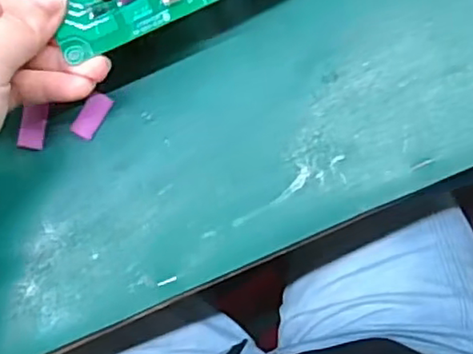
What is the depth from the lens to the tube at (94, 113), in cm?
32.5
